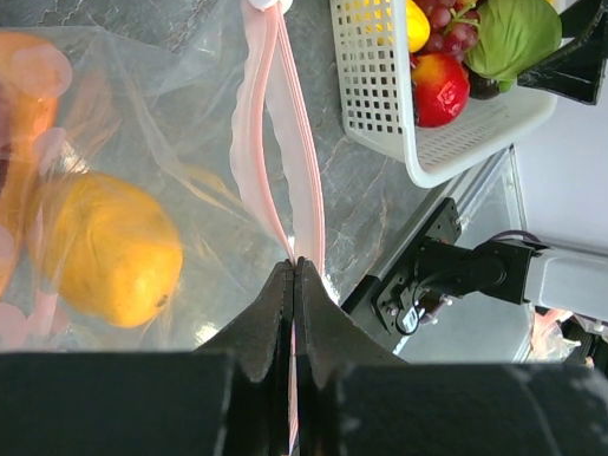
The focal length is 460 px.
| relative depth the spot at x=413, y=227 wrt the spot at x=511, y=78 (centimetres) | 8.5 |
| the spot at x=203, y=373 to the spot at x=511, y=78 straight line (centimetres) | 55.9 |
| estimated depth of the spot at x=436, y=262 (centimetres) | 57.2 |
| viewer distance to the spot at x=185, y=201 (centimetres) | 34.5 |
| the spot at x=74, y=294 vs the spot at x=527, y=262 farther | spot at x=527, y=262 |
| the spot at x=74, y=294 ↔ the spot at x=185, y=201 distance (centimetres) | 11.6 |
